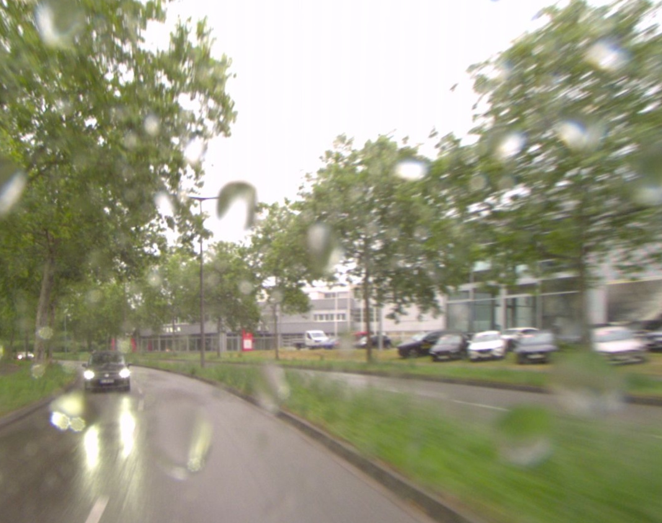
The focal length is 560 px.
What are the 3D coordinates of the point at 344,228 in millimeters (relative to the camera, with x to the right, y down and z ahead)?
(268, -1458, 28577)

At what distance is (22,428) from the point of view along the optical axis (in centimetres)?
1115

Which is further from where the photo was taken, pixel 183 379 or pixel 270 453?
pixel 183 379

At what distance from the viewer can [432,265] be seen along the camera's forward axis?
33.3 metres

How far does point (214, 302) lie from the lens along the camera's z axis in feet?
204

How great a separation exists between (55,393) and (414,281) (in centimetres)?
1994

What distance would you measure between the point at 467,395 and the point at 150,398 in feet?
32.9

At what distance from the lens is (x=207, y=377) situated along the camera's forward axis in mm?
25549

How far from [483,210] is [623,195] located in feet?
17.2

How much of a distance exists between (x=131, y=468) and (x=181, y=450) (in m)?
1.39

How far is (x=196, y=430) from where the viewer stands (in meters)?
10.6

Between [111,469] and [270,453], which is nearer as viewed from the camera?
[111,469]

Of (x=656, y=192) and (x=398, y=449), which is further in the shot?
(x=656, y=192)

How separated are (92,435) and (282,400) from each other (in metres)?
4.87

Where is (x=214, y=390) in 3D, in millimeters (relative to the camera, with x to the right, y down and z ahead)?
(-4572, 4905, 20895)

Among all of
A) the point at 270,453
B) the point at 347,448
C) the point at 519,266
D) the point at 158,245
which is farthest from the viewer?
the point at 158,245

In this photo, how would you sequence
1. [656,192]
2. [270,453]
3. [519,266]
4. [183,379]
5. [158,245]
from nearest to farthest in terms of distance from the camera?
[270,453] < [656,192] < [519,266] < [183,379] < [158,245]

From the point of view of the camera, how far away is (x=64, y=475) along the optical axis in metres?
6.75

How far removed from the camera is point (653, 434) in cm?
1086

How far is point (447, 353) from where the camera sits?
36177 mm

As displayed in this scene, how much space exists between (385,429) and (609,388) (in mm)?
9479

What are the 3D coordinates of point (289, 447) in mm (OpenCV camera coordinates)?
(-724, 3040, 9019)

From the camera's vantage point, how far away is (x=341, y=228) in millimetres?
28707
